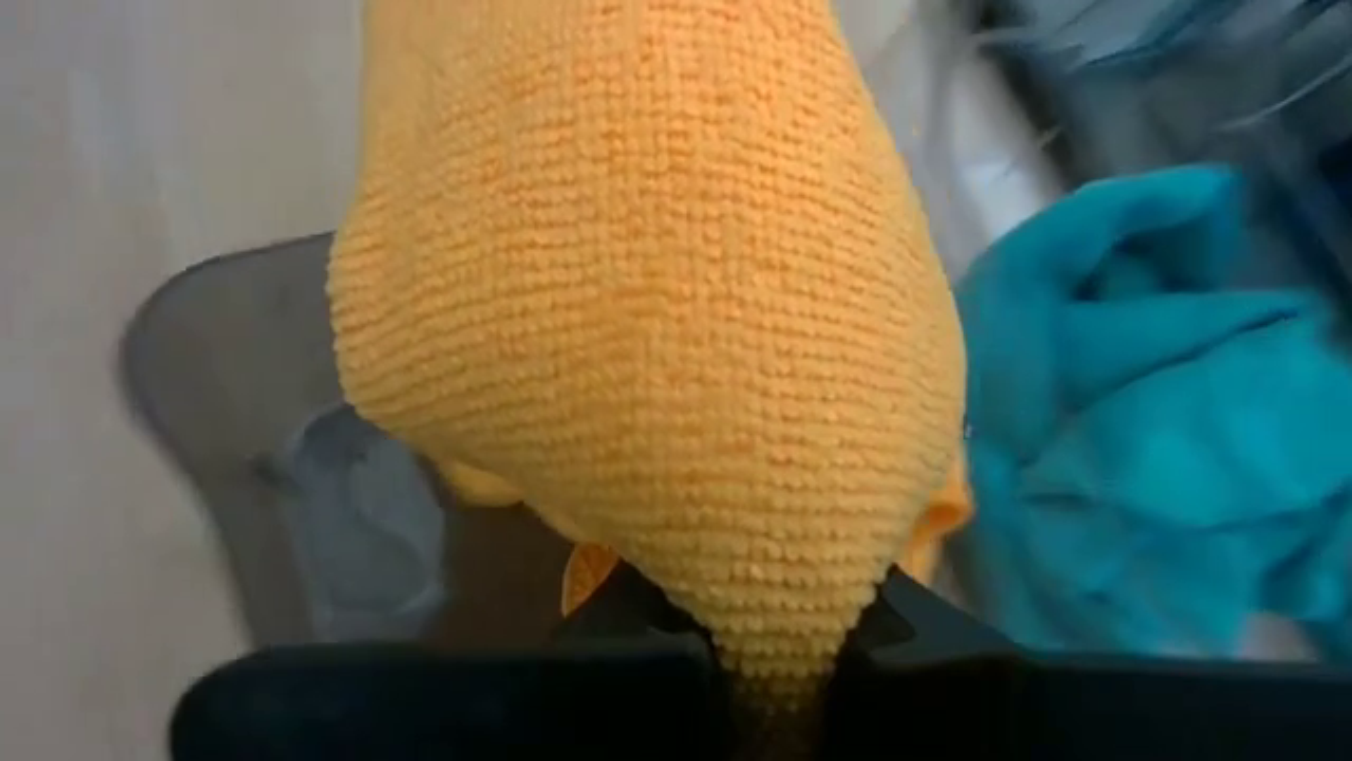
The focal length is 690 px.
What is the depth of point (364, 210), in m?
0.087
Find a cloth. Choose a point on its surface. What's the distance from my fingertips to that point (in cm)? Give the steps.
Where the fingertips would meet: at (746, 500), depth ≈ 10.9 cm
Cloth: at (658, 318), depth ≈ 7.0 cm
Forward = object depth - fingertip depth = 7.0 - 10.9 = -3.9 cm
Right of the fingertips ≈ -1.3 cm
Down from the fingertips ≈ -2.5 cm
Total distance = sqrt(forward^2 + right^2 + down^2) = sqrt((-3.9)^2 + (-1.3)^2 + (-2.5)^2) = 4.8 cm
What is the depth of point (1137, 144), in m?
0.345
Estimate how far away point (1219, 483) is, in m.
0.211
